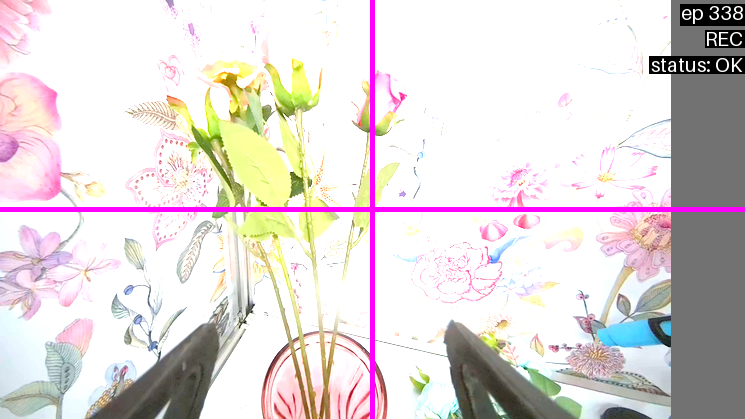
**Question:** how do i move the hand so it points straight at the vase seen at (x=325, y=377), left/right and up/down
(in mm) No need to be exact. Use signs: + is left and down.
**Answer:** [+6, +134]

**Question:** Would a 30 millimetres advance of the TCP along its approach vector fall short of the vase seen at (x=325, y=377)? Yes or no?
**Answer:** yes

